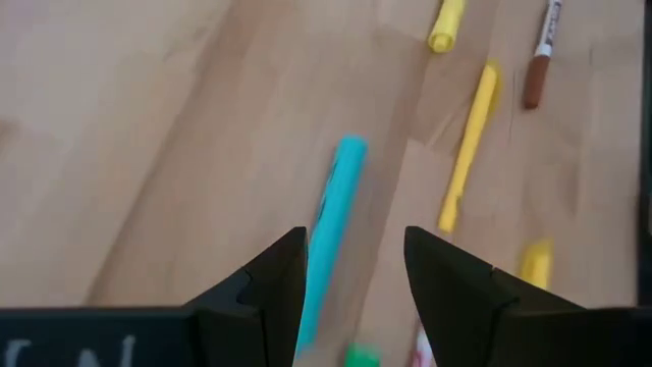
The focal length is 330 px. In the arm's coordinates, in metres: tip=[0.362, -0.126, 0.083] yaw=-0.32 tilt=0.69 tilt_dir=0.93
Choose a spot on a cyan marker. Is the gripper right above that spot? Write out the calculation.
Cyan marker: at (331, 234)
Going straight down, the gripper lands at: (313, 261)
Error right in the image ≈ 0.010 m
Error up in the image ≈ 0.014 m
Image right, in the arm's axes = (cos(yaw), sin(yaw)) = (cos(-0.32), sin(-0.32)) = (0.949, -0.315)
Image up, in the arm's axes = (-sin(yaw), cos(yaw)) = (0.315, 0.949)
Move = error right × image right + error up × image up = 0.010 × (0.949, -0.315) + 0.014 × (0.315, 0.949) = (0.014, 0.010) m
New position = tip + move = (0.362, -0.126) + (0.014, 0.010) = (0.376, -0.116) m
Length of the move = √(0.014² + 0.010²) = 0.017 m
Lined up (within 0.02 m)? 0.017 < 0.02, so yes
